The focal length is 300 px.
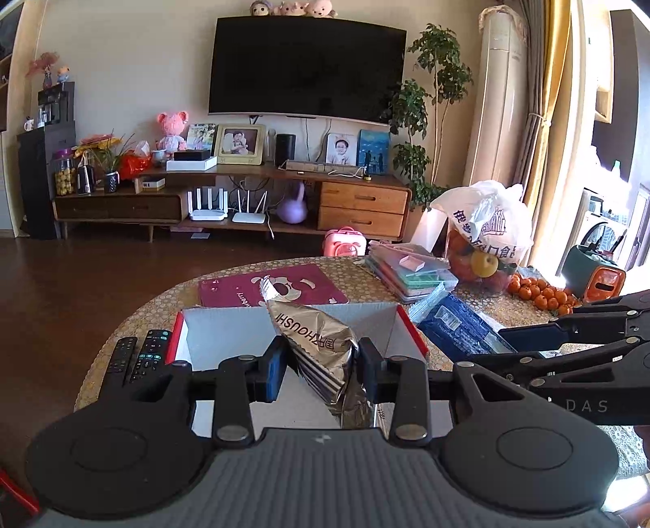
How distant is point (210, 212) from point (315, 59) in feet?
3.872

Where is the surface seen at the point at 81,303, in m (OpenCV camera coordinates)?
(-1.237, 0.170, 1.199)

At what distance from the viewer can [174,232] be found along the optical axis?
1.949 metres

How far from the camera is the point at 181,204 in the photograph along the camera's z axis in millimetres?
1691

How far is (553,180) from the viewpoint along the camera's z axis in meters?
1.338

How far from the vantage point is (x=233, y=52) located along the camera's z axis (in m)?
1.484

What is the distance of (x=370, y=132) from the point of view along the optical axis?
1.836 meters

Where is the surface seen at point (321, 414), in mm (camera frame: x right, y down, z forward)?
(-1, 177, 347)

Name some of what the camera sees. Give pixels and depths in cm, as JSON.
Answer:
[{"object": "white fruit bag", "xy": [488, 227], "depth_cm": 57.7}, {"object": "gold foil snack bag", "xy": [313, 337], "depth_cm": 13.5}, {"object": "open cardboard box", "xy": [227, 329], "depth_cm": 35.8}, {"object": "maroon mat", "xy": [244, 286], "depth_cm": 56.2}]

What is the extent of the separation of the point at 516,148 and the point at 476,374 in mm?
1891

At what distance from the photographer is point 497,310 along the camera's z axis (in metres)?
0.599

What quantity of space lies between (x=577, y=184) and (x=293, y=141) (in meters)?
1.813

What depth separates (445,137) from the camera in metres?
1.677

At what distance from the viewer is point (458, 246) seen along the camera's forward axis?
67.6 cm

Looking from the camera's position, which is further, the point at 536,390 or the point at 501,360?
the point at 501,360

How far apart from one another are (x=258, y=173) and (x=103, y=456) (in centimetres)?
177.5

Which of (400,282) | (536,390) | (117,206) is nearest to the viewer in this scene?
(536,390)

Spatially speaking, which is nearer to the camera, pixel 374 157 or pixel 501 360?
pixel 501 360
